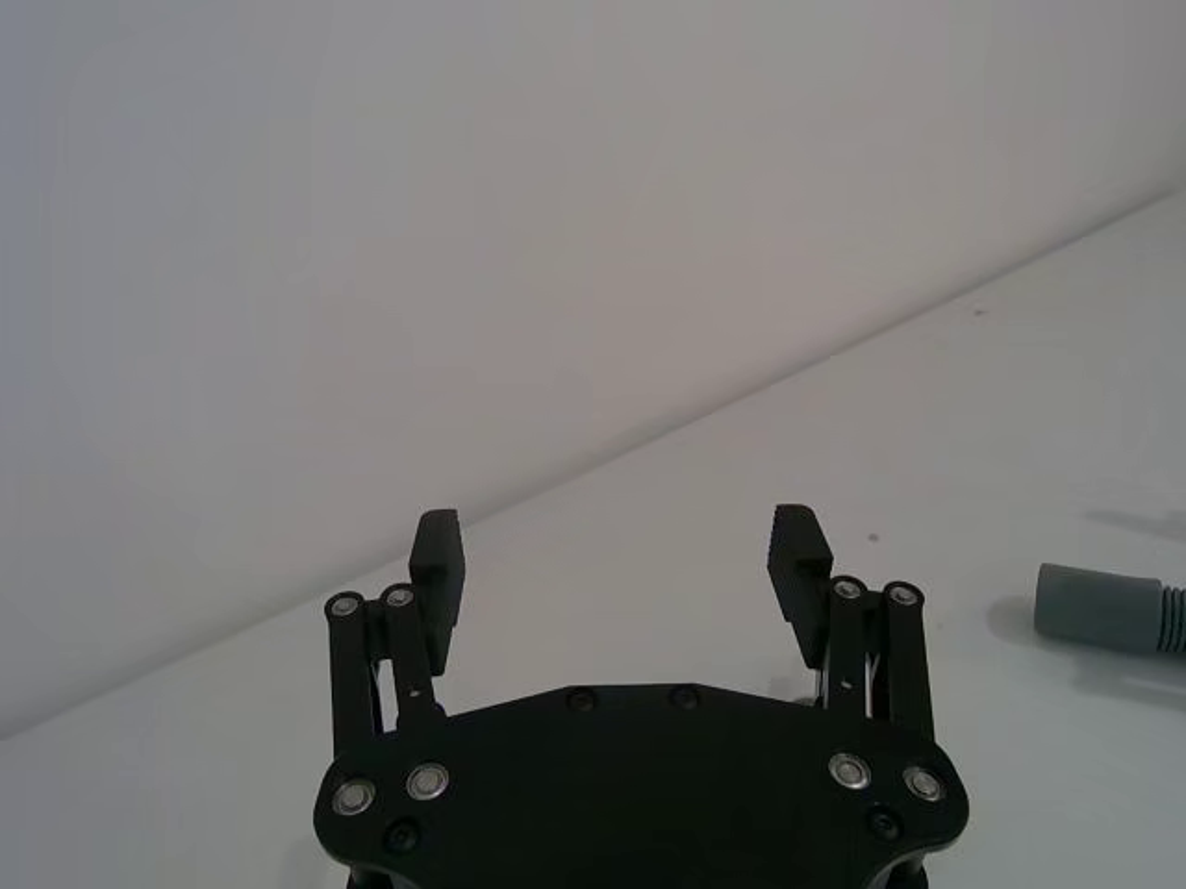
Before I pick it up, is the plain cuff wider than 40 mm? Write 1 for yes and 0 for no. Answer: 0
